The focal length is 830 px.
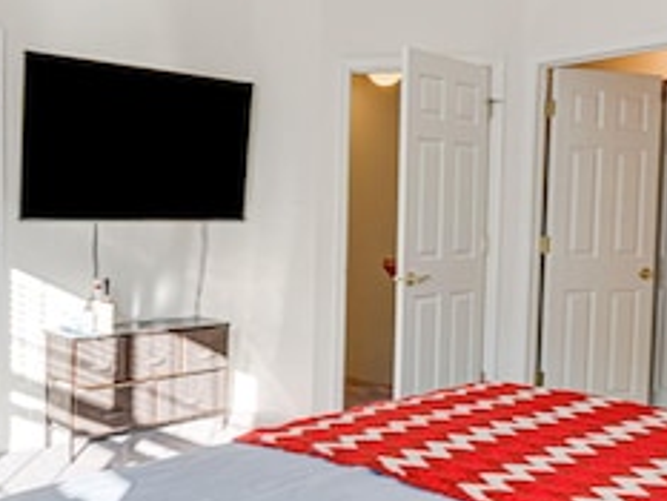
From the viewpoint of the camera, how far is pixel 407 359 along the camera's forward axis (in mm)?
4065

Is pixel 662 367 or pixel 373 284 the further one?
pixel 373 284

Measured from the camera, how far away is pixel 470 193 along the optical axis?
4.32 m

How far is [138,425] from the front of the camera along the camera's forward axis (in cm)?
417

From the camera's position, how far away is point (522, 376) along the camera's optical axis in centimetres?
439

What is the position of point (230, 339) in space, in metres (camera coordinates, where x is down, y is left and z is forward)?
(0.50, 0.60, 4.65)

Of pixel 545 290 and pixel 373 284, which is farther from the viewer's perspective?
pixel 373 284

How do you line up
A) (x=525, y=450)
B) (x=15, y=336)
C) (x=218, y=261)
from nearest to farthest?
(x=525, y=450)
(x=15, y=336)
(x=218, y=261)

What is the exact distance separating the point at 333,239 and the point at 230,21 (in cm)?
137

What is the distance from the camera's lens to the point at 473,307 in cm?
438

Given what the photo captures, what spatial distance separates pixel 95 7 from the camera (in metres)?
4.13

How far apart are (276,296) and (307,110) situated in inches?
39.7

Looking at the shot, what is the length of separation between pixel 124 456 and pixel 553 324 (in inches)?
88.0

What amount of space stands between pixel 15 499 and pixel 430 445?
94 cm

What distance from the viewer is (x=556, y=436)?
2.10 meters

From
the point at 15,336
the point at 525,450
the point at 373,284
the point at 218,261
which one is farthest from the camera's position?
the point at 373,284

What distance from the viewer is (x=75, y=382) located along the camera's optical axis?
3.92m

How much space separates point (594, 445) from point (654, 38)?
2.44m

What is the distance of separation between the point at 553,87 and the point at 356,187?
194 centimetres

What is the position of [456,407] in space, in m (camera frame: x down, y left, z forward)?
(0.43, -0.32, 2.34)

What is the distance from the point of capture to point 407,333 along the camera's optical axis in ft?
13.2

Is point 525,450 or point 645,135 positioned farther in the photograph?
point 645,135

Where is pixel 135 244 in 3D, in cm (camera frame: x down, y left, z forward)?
(-3, 109, 442)
